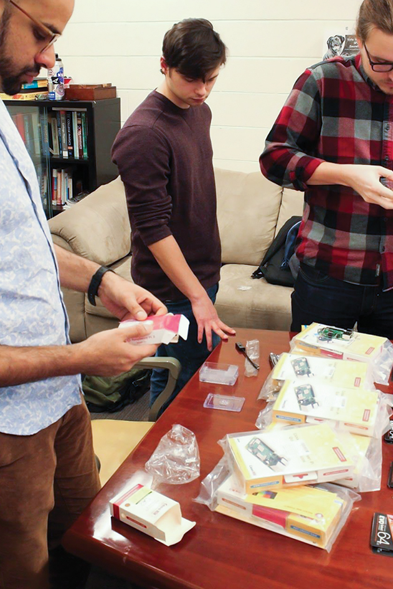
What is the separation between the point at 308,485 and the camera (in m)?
1.15

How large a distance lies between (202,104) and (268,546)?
1441 millimetres

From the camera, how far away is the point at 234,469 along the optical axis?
1.18 metres

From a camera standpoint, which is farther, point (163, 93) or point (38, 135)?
point (38, 135)

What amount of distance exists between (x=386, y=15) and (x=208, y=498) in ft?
4.00

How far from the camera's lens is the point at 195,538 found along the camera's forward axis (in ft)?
3.57

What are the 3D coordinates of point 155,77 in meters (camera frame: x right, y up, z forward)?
(-0.27, 1.45, 3.84)

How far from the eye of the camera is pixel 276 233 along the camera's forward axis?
11.5 ft

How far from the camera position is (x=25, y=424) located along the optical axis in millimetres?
1189

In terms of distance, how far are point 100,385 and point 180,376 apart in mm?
828

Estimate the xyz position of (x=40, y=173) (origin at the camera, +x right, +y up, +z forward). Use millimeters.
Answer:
(-1049, 817, 3912)

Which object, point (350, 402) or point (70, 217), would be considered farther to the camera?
point (70, 217)

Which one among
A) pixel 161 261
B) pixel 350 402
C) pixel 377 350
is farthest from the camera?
pixel 161 261

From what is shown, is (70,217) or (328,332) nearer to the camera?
(328,332)

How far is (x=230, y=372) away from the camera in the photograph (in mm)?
1625

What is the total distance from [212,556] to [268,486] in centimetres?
16

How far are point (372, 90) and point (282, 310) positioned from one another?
5.00ft

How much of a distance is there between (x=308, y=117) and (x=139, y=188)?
1.80 ft

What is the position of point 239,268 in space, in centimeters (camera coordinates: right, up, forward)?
(25, 16, 345)

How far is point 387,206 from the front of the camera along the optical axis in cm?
151

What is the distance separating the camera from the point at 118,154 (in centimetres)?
181

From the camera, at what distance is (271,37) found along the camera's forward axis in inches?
137

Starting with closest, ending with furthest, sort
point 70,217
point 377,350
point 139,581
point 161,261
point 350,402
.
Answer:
point 139,581 < point 350,402 < point 377,350 < point 161,261 < point 70,217
